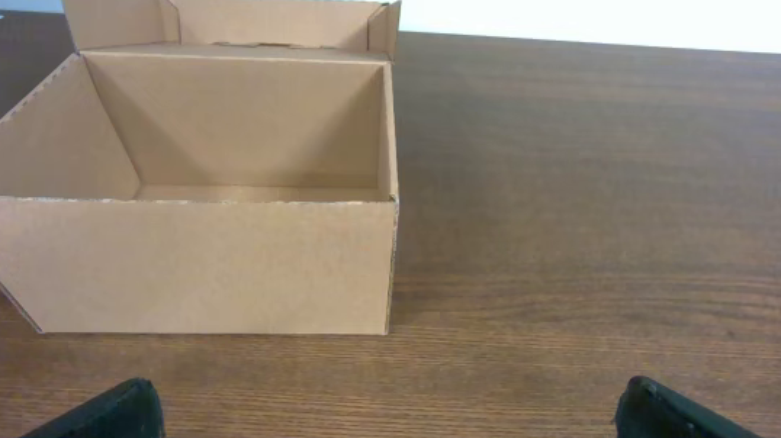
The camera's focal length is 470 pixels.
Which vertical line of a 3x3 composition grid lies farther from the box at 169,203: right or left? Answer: right
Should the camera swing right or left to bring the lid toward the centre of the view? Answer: left
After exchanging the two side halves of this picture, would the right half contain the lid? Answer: yes
